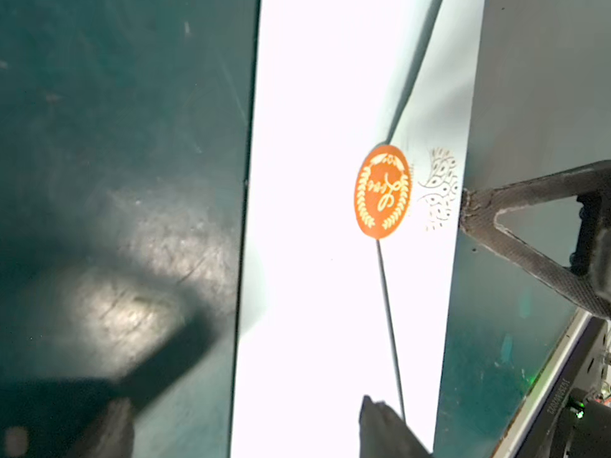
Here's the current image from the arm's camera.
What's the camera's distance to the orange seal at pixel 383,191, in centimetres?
About 15.2cm
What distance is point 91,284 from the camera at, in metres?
About 0.084m
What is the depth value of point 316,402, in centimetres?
About 14.6cm
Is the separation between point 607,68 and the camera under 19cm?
No
